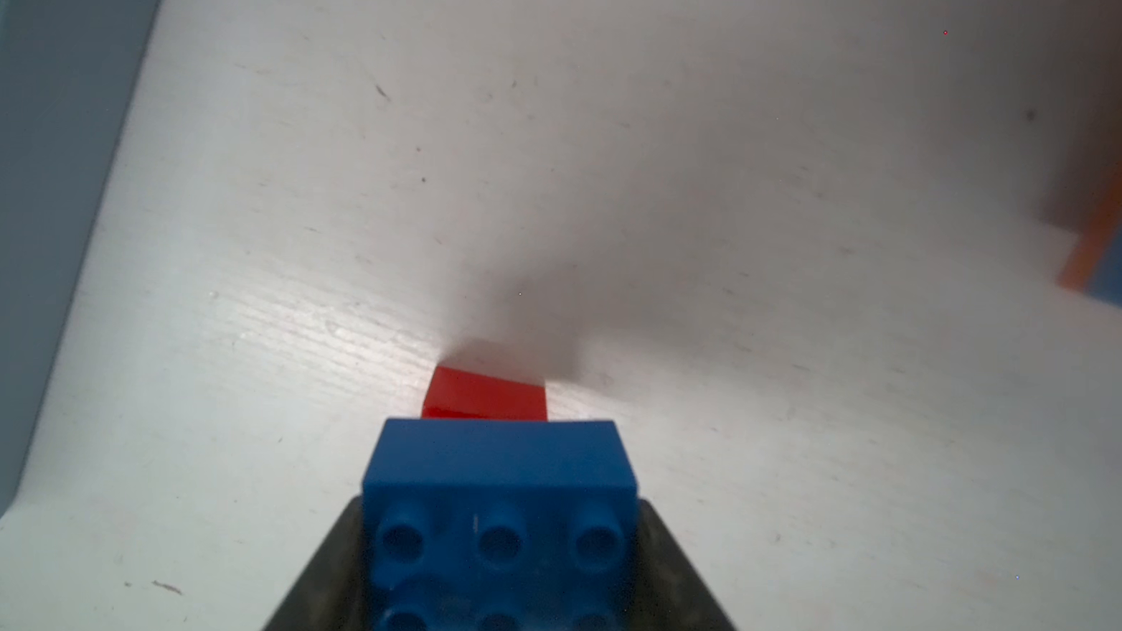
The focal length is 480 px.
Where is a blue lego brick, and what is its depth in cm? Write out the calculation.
Location: (499, 505)
Endpoints: (365, 533), (634, 536)
Size in the image = √((634 - 365)² + (536 - 533)²) = 269 px
True size ≈ 4.4 cm
Distance = focal length · true size / size in the image = 480 · 4.4 / 269 = 7.9 cm
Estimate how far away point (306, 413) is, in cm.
13.9
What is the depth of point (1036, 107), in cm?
11.4
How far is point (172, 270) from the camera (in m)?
0.129
